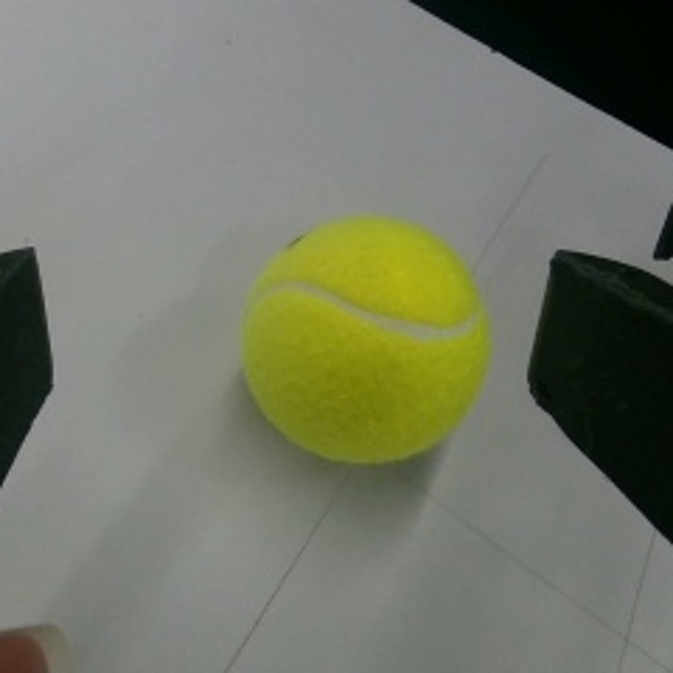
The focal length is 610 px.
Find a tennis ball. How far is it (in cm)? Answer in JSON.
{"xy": [365, 349], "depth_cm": 13.8}
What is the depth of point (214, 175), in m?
0.236
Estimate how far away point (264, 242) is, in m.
0.224
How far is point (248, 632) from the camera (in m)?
0.156
